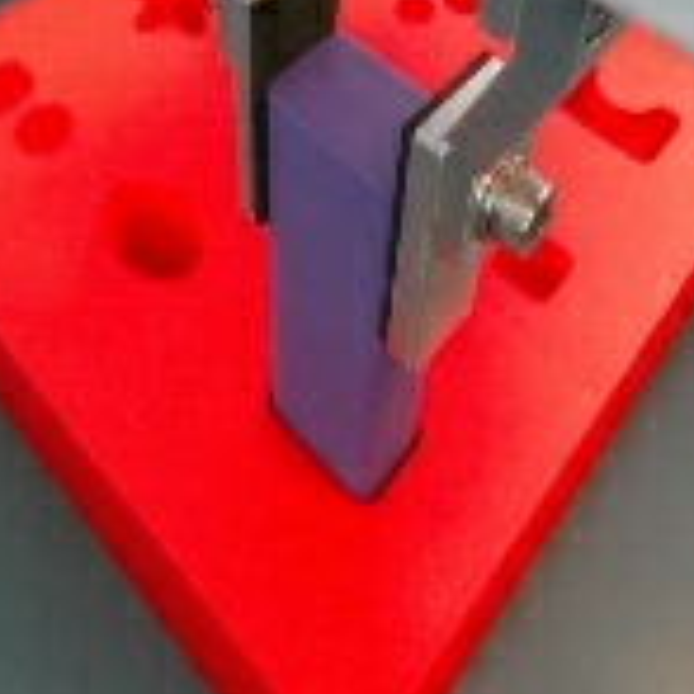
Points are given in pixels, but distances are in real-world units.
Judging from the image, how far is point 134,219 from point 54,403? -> About 6.3 cm.
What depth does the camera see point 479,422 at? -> About 18.6 cm.
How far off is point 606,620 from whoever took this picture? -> About 21.6 cm.
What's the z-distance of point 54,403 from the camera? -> About 18.1 cm.
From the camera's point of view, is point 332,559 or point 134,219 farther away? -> Point 134,219.
